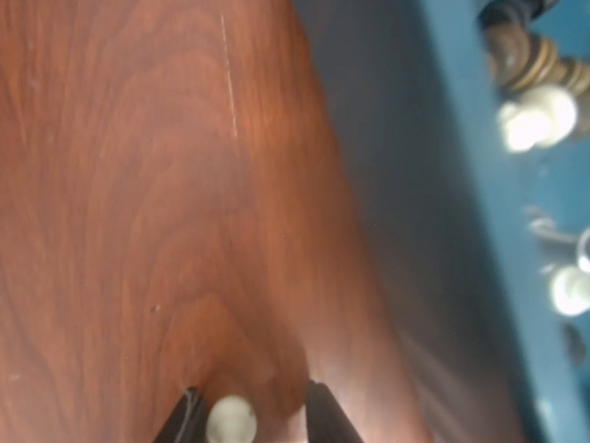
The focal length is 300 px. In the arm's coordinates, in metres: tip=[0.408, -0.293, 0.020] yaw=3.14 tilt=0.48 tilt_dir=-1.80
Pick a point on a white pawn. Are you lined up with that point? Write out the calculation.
White pawn: at (231, 422)
Going straight down, the gripper lands at: (259, 377)
Gap right in the picture ≈ -0.009 m
Gap up in the picture ≈ -0.008 m
Picture right, in the arm's axes = (cos(yaw), sin(yaw)) = (cos(3.14), sin(3.14)) = (-1.000, 0.002)
Picture up, in the arm's axes = (-sin(yaw), cos(yaw)) = (-0.002, -1.000)
Move = gap right · picture right + gap up · picture up = -0.009 · (-1.000, 0.002) + (-0.008) · (-0.002, -1.000) = (0.009, 0.008) m
New position = tip + move = (0.408, -0.293) + (0.009, 0.008) = (0.417, -0.285) m
Length of the move = √(0.009² + 0.008²) = 0.012 m
Lined up (within 0.02 m)? 0.012 < 0.02, so yes
